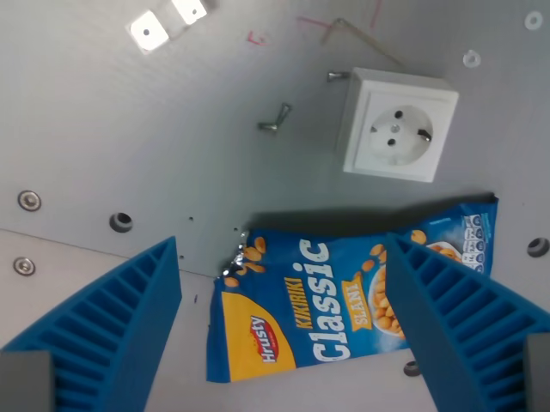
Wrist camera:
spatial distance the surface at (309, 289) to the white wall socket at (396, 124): 14 cm.
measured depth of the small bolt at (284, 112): 38 cm.
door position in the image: Not in this picture.
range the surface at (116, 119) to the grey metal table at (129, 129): 1 cm.
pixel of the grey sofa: Not visible.
